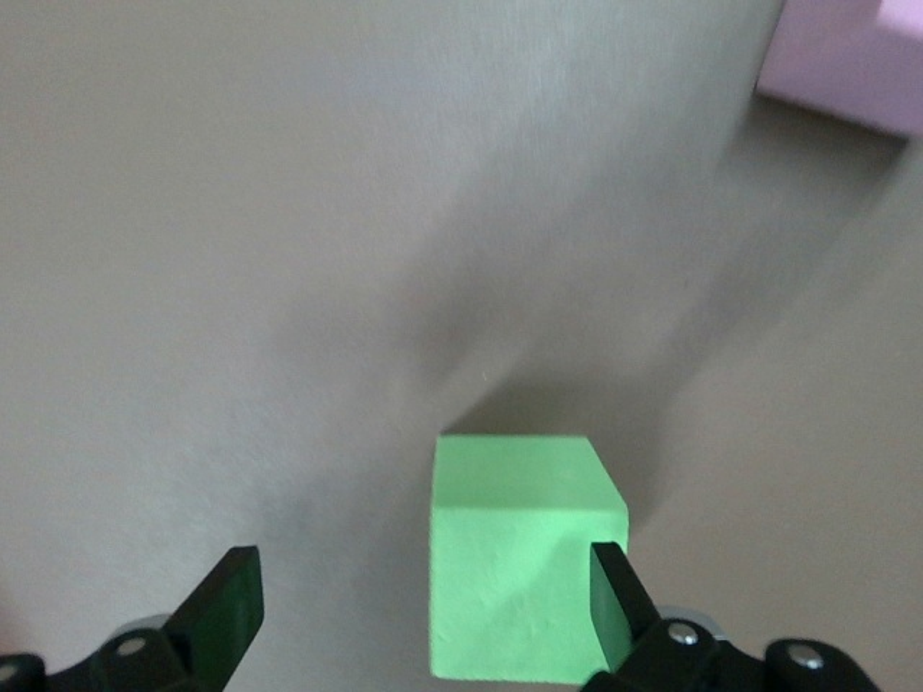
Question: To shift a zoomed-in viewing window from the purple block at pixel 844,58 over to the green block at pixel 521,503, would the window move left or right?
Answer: Left.

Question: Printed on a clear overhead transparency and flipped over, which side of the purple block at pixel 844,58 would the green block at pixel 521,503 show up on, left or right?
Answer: Right.

